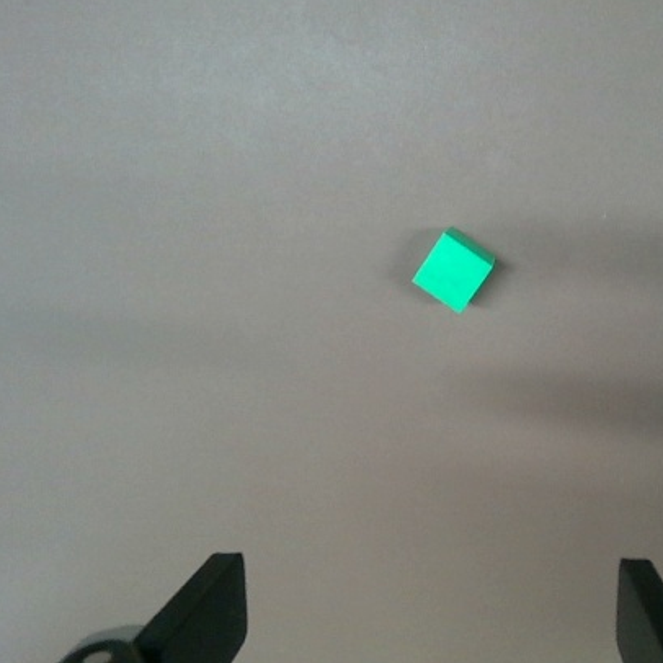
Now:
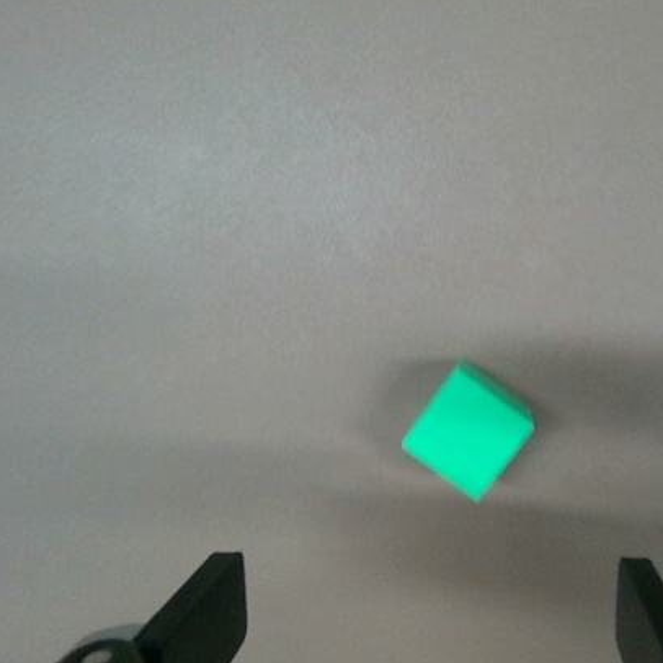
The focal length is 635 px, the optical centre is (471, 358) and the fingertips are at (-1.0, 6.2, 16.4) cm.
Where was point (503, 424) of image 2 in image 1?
[474, 266]
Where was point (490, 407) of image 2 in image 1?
[465, 256]
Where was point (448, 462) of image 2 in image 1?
[440, 290]
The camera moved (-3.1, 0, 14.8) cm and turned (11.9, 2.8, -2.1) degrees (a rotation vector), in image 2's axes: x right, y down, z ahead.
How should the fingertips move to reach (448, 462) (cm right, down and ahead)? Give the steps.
In image 1: (440, 290)
Lens distortion: small
Corrected for the turn = (440, 290) rotated by (-11.9, -2.8, 2.1) degrees = (409, 421)
Shift in y = 421 - 462 = -41 px
Pixels from centre = 421 - 358 = 63 px
Depth = (focal length * move down - pixels from centre * move ahead) / shift = (635 * 0 - 63 * 14.8) / (-41) = (0 - 932.4) / (-41) = -932.4 / (-41) = 22.7 cm
Right of the camera = (x - centre x) * depth / focal length = (448 - 471) * 22.7 / 635 = -0.8 cm
Down from the camera = (y - centre y) * depth / focal length = (462 - 358) * 22.7 / 635 = 3.7 cm
Offset = (right, down, depth) - fingertips = (-0.8, 3.7, 22.7) - (-1.0, 6.2, 16.4) = (0.2, -2.5, 6.3) cm
Between the fingers? no
